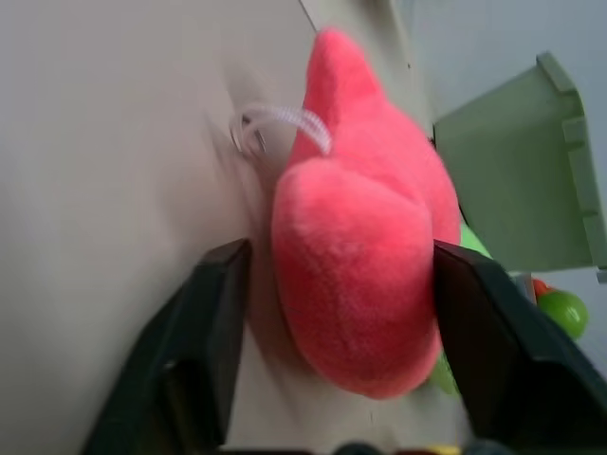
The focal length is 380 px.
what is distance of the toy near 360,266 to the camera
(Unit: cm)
8.2
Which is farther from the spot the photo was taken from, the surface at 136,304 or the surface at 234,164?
surface at 234,164
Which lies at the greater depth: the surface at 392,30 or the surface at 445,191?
surface at 392,30
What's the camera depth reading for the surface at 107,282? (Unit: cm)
7.4
